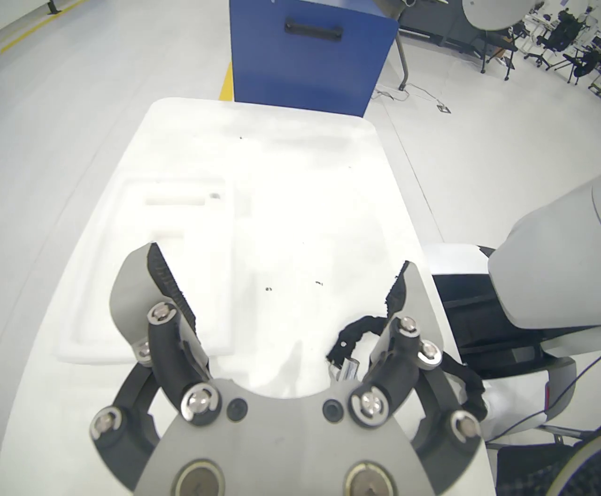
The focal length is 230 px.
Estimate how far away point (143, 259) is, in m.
0.097
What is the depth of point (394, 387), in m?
0.066
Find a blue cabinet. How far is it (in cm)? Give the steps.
Pixel: (310, 57)
Opposite edges: (232, 58), (386, 58)
Apparent size = 386 - 232 = 154 px
Physical size ≈ 40.8 cm
Depth = focal length * physical size / apparent size = 230 * 40.8 / 154 = 60.9 cm
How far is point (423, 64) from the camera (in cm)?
266.5
